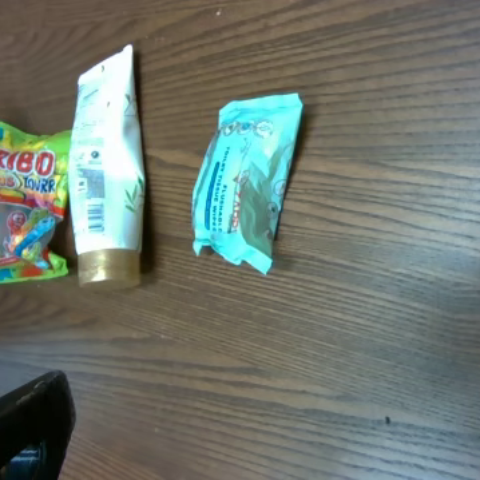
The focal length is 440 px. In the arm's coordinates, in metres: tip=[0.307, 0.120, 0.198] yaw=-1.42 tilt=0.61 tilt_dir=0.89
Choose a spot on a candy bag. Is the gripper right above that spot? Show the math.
Candy bag: at (11, 161)
Going straight down, the gripper lands at: (416, 294)
Offset right in the image ≈ -0.387 m
Offset up in the image ≈ 0.111 m
Image right, in the arm's axes = (cos(yaw), sin(yaw)) = (cos(-1.42), sin(-1.42)) = (0.150, -0.989)
Image up, in the arm's axes = (-sin(yaw), cos(yaw)) = (0.989, 0.150)
Move = offset right × image right + offset up × image up = -0.387 × (0.150, -0.989) + 0.111 × (0.989, 0.150) = (0.052, 0.399) m
Target = tip + move = (0.307, 0.120) + (0.052, 0.399) = (0.359, 0.519) m
Distance to move = √(0.052² + 0.399²) = 0.402 m
Lined up (within 0.02 m)? 0.402 ≥ 0.02, so no
